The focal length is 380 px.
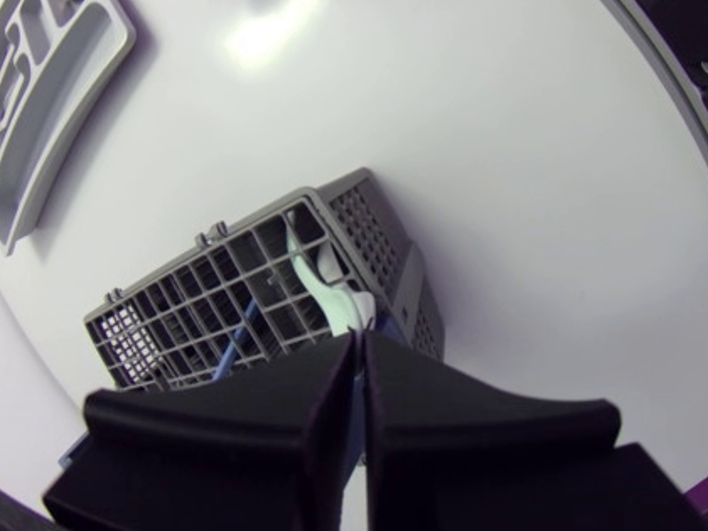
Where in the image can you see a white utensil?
(326, 295)

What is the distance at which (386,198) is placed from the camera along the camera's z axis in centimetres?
26.6

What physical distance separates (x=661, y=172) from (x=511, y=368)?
198mm

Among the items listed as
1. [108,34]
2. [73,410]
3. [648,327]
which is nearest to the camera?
[648,327]

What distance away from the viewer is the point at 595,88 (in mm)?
203

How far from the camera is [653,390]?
0.267 m

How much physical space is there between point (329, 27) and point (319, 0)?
0.95 inches

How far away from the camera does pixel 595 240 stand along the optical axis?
24.0cm

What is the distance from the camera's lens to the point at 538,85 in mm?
214

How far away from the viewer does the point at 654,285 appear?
0.238m

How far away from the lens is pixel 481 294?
27.7 centimetres

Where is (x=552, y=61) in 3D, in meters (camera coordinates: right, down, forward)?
(0.133, -0.136, 0.206)

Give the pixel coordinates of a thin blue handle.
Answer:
(228, 356)

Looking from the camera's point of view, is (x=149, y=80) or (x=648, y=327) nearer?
(x=648, y=327)

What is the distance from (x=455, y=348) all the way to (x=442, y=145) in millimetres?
159

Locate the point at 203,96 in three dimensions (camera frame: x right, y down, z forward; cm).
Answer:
(-12.5, -13.6, 27.4)

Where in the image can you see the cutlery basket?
(189, 302)

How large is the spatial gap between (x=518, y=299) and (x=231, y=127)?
260 mm

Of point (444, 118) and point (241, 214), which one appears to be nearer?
point (444, 118)

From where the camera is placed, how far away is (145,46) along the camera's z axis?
0.268 meters
